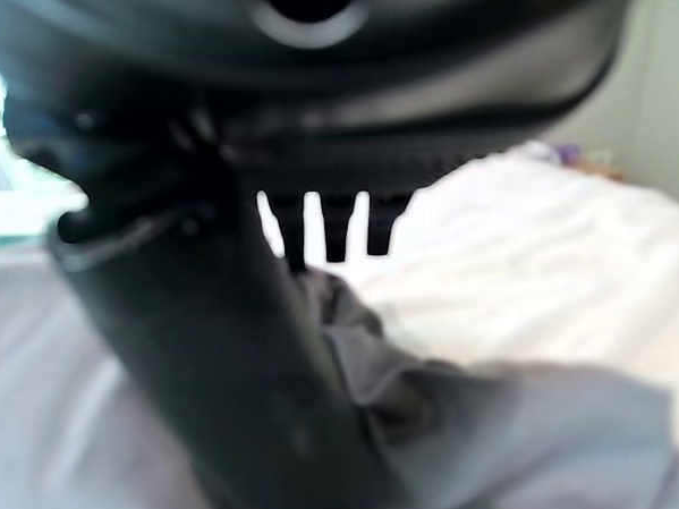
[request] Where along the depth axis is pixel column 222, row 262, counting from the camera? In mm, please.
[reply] 65 mm
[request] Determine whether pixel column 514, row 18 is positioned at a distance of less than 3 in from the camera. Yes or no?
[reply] yes
